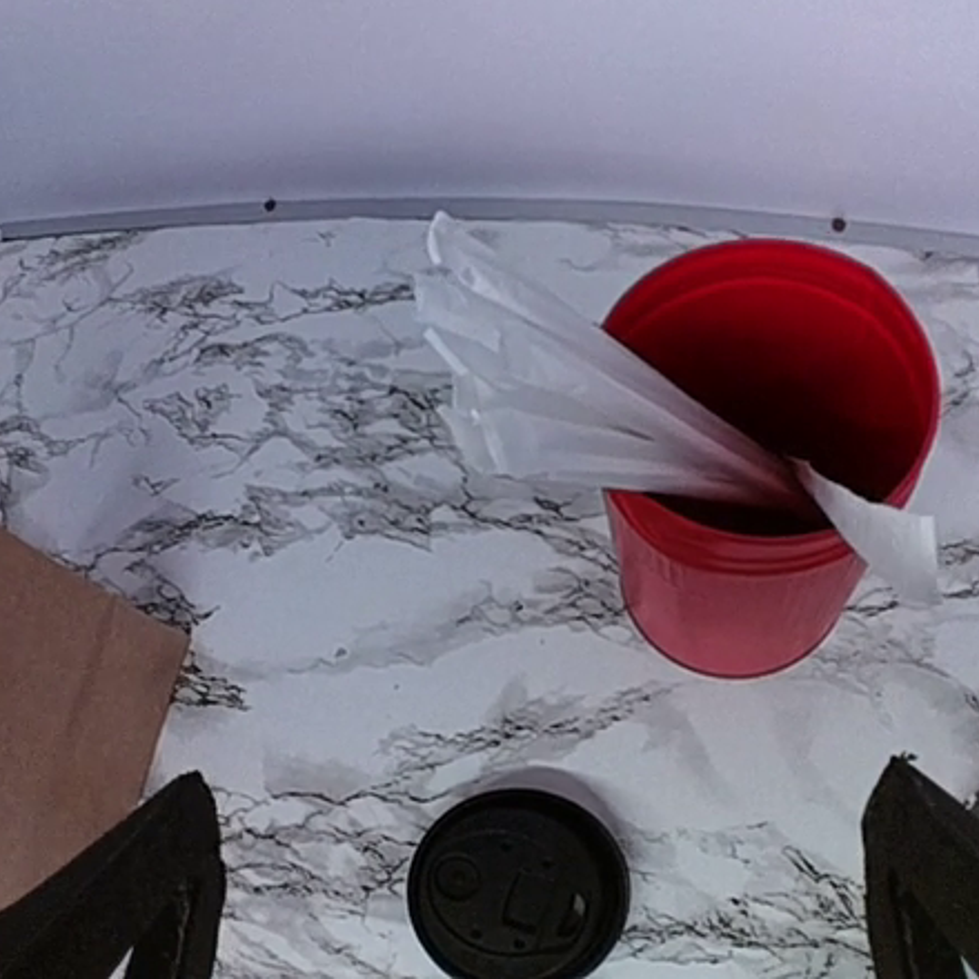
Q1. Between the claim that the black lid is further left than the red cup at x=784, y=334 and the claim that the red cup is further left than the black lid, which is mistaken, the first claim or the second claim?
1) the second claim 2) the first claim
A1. 1

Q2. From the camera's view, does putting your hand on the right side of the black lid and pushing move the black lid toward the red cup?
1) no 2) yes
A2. 1

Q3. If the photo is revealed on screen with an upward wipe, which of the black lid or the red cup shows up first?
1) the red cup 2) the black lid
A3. 2

